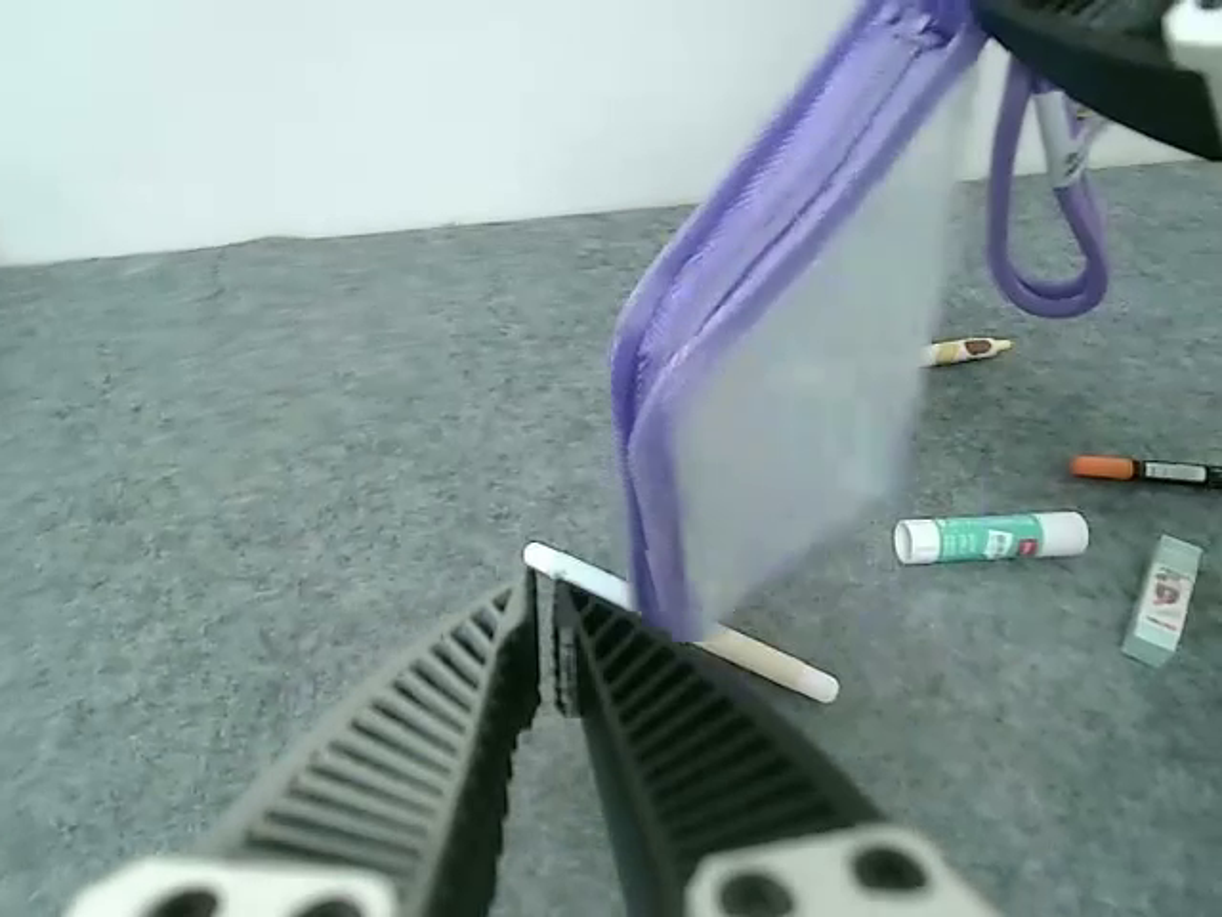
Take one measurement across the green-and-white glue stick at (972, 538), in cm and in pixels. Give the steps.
Physical span ≈ 8.3 cm
Edge pixels: (894, 543), (1086, 532)
Span in the image = sqrt((1086 - 894)^2 + (543 - 532)^2) = 192 px
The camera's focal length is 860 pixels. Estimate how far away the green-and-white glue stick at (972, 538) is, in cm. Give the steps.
Depth = focal length * physical span / span in the image = 860 * 8.3 / 192 = 37.2 cm
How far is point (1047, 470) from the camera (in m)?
0.424
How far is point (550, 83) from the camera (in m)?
0.480
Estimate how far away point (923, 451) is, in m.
0.430
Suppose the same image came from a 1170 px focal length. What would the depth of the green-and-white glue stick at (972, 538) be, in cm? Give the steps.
Depth = focal length * physical span / span in the image = 1170 * 8.3 / 192 = 50.6 cm
